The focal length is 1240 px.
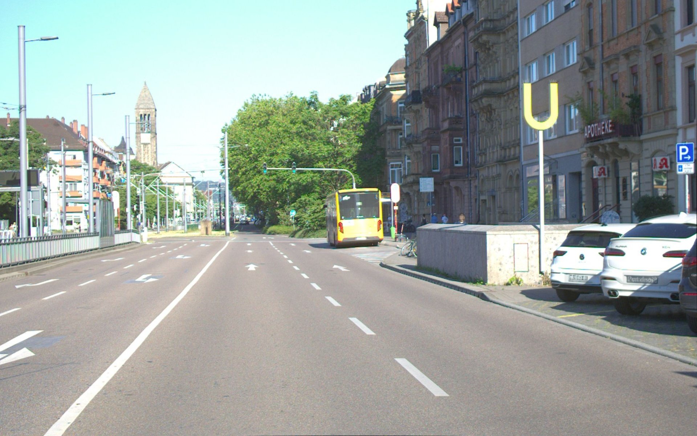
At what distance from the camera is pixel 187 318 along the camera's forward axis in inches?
766

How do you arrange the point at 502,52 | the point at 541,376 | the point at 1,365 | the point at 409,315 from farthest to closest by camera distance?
the point at 502,52 → the point at 409,315 → the point at 1,365 → the point at 541,376

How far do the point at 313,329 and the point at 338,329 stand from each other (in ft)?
1.16

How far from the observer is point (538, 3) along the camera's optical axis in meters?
71.8

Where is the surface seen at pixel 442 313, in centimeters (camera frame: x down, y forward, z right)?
(165, 2083, 161)

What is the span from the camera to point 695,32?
1828 inches

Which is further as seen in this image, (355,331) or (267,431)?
(355,331)

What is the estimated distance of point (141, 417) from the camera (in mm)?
9653

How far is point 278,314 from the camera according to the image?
20.4 m

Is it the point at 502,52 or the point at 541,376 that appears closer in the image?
the point at 541,376

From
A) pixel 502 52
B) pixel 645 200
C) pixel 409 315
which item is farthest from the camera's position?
pixel 502 52

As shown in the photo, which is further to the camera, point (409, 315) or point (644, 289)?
point (409, 315)

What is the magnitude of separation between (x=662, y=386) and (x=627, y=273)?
24.3ft

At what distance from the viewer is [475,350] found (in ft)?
48.3

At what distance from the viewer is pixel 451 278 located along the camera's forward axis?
31.4 metres

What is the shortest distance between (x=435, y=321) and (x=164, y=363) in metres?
6.81

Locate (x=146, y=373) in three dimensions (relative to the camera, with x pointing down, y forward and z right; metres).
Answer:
(1.57, 12.32, -1.98)

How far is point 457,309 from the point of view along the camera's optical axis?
22.0m

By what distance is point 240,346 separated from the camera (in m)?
15.0

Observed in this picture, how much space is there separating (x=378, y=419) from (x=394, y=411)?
0.44m

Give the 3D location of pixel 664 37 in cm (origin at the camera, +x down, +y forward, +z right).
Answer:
(-689, 4908, 1255)

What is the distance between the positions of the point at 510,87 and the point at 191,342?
65.3 meters

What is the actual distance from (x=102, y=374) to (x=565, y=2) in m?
56.3
